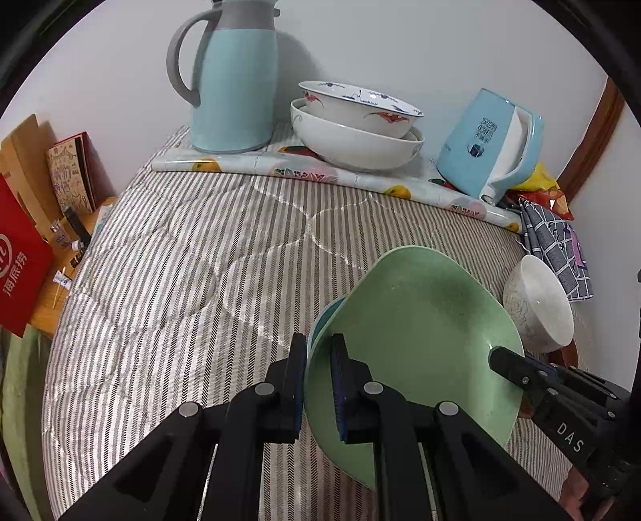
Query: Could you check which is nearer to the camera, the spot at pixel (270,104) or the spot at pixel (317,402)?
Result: the spot at pixel (317,402)
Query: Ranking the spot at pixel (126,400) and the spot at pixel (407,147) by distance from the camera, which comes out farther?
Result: the spot at pixel (407,147)
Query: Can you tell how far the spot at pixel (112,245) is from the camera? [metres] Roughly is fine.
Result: about 0.19 meters
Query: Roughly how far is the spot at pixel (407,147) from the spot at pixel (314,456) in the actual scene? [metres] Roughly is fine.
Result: about 0.32 meters
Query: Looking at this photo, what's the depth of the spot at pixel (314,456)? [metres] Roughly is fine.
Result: about 0.14 meters
